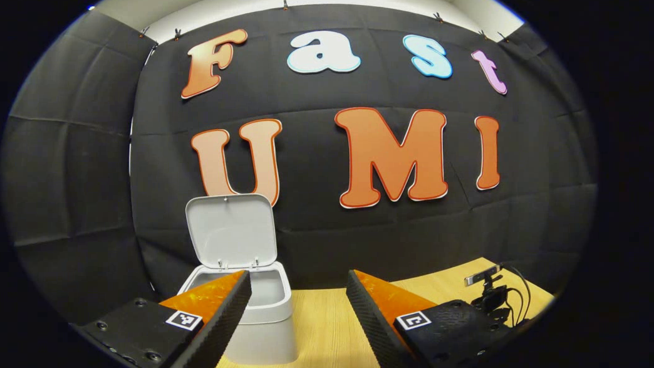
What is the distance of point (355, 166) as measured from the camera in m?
0.589

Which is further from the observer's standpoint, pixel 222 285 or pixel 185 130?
pixel 185 130

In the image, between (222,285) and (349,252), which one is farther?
(349,252)

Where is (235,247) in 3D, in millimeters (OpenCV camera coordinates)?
(-225, 185, 441)

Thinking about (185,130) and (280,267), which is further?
(185,130)

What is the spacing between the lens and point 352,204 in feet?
2.009

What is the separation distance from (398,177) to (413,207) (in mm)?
132

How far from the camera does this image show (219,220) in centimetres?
41.7

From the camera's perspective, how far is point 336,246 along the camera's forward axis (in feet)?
2.149

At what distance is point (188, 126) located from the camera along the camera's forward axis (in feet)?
1.949

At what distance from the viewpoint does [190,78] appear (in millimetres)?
576

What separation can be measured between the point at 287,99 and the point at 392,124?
34.2 centimetres

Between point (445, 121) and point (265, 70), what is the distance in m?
0.652

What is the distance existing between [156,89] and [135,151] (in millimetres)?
332

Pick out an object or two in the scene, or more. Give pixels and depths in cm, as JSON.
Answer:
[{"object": "open bin", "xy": [266, 309], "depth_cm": 27.0}]

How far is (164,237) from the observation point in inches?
22.25

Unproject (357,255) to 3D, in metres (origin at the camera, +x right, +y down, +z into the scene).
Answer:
(0.114, 0.287, 0.669)

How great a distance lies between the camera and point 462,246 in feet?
2.220
